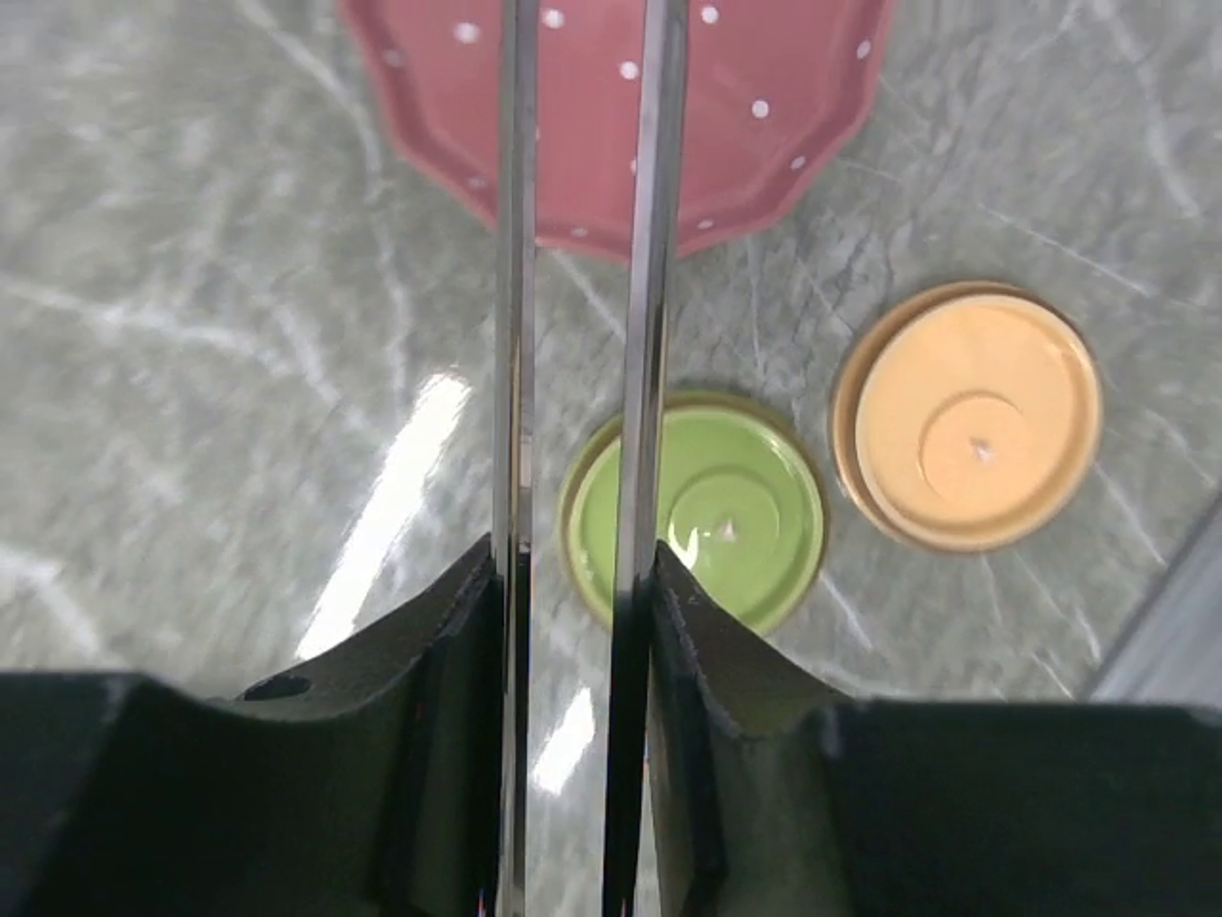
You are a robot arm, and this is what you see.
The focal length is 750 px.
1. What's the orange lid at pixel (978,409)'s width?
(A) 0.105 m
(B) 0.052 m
(A) 0.105 m
